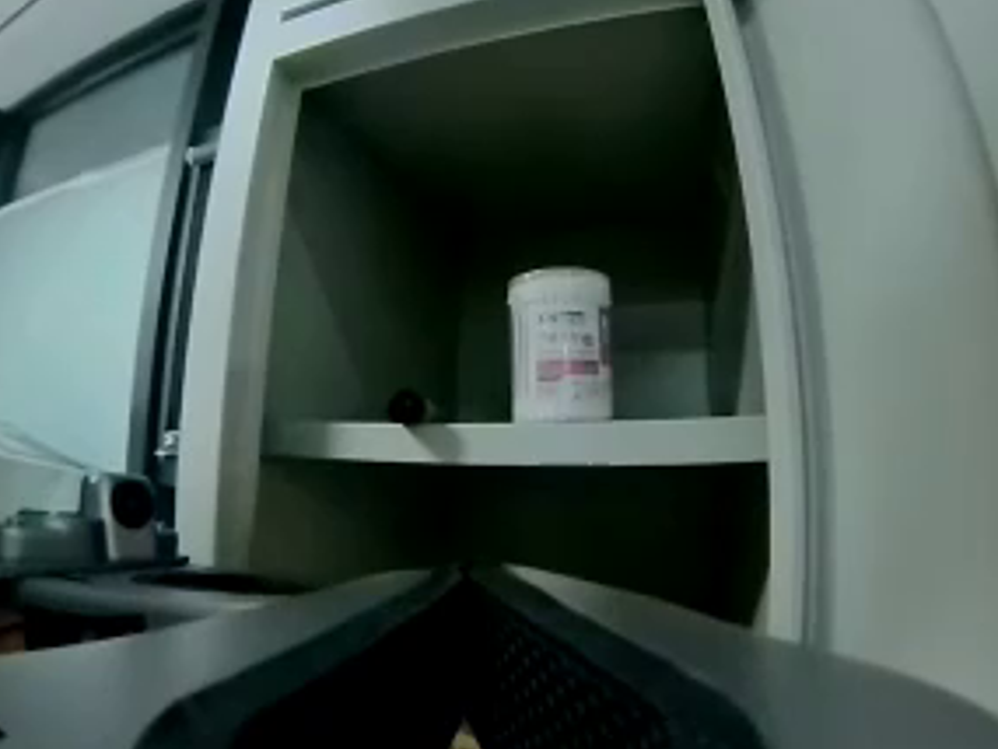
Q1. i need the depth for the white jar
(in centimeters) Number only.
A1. 25.6

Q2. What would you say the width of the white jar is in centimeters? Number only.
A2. 4.7

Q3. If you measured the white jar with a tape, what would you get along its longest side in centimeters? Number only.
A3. 7.5

